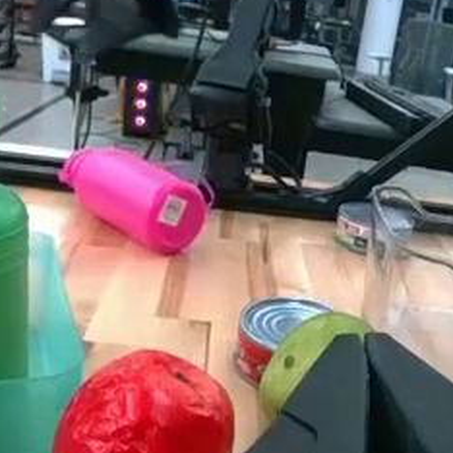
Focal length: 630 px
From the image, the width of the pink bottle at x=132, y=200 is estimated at 73mm.
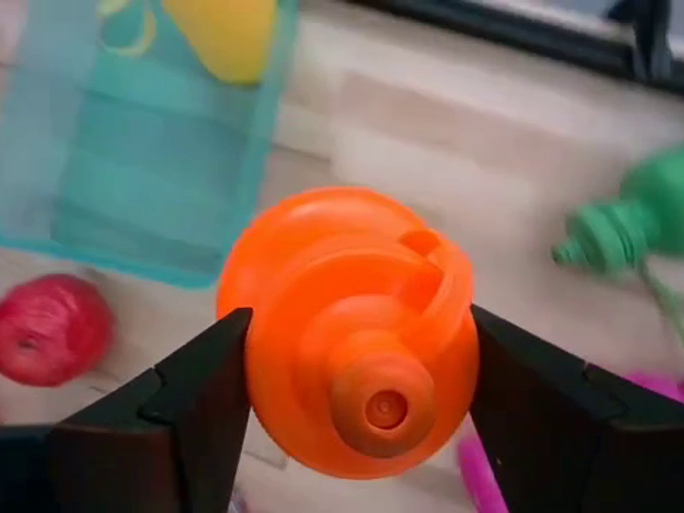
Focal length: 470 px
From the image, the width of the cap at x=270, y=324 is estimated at 45mm.
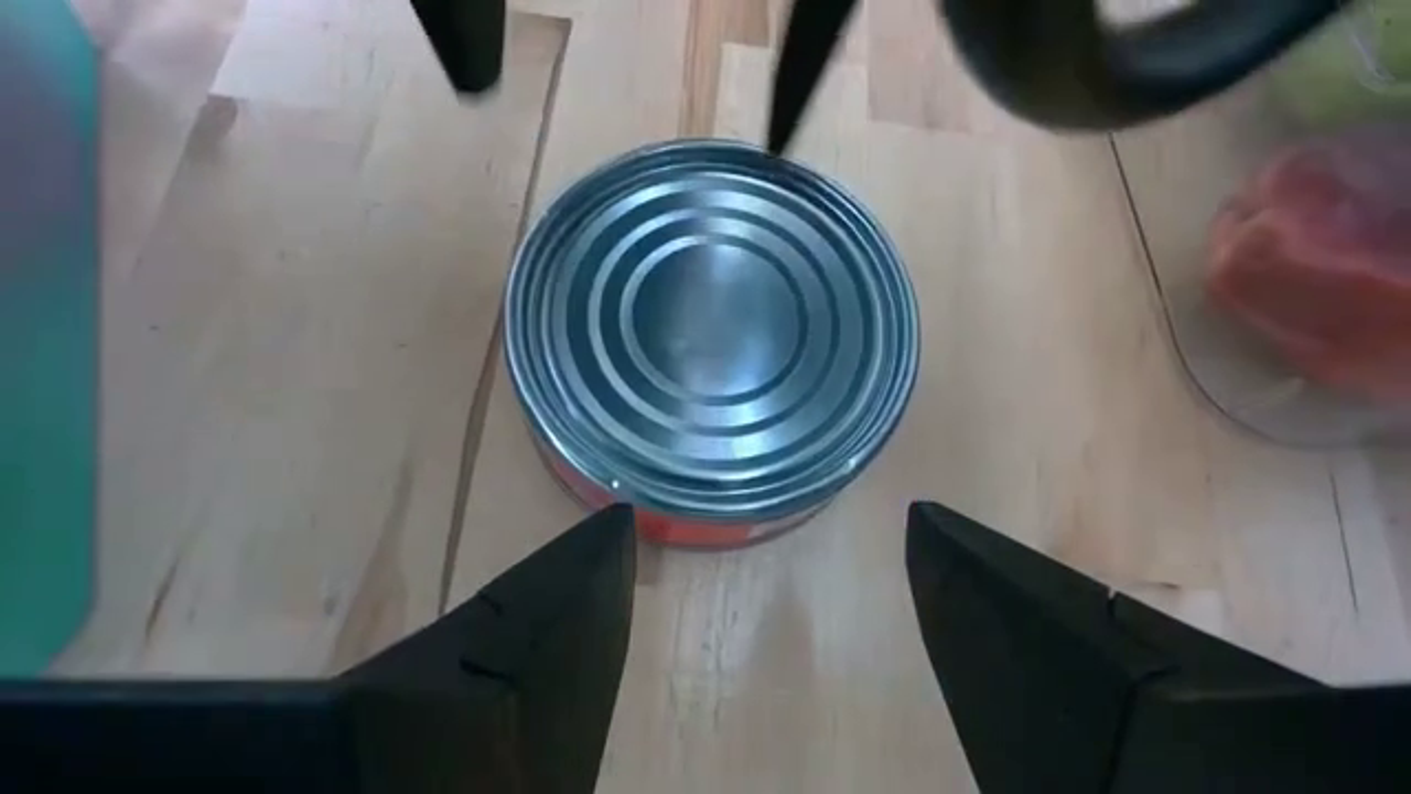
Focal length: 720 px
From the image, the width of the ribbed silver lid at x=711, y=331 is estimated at 80mm.
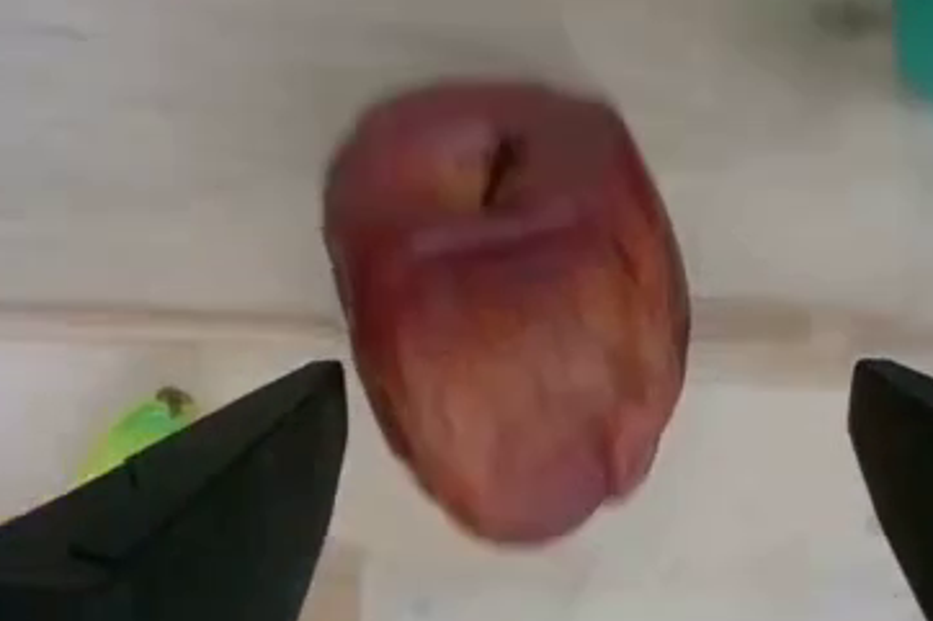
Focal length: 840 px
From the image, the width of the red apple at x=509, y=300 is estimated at 52mm.
